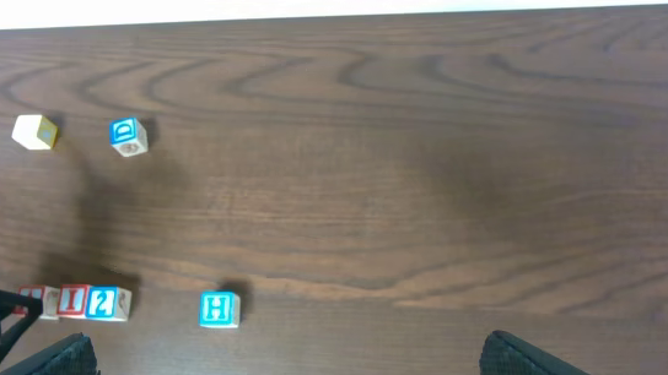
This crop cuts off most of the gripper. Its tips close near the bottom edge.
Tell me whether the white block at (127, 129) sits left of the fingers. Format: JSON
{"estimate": true}

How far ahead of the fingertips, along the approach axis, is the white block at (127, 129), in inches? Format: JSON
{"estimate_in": 14.4}

